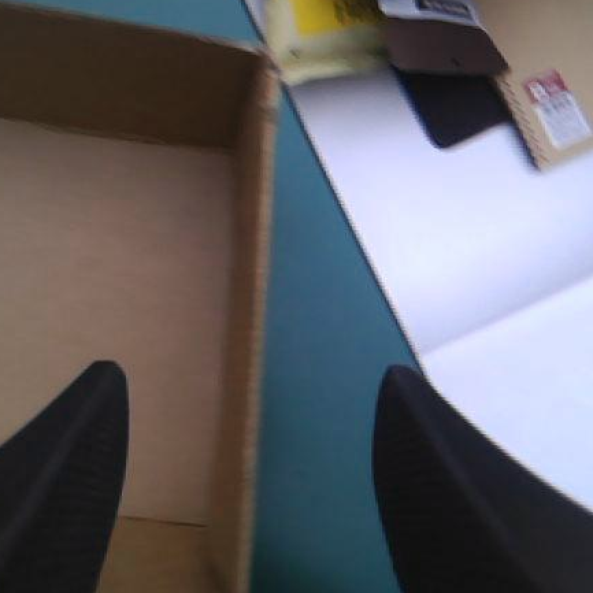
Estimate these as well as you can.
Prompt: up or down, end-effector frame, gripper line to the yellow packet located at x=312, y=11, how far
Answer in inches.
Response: 2.1 up

